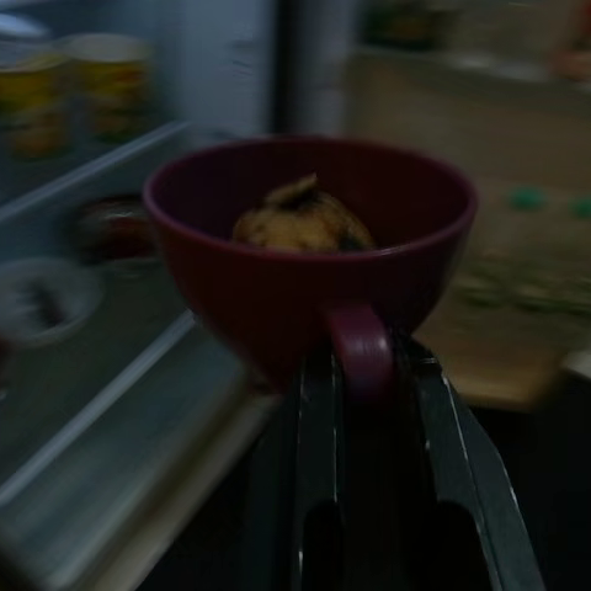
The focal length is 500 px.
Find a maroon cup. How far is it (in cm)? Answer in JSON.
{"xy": [272, 302], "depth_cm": 10.6}
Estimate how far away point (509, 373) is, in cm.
83.6
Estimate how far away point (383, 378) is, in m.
0.093
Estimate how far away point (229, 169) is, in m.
0.164
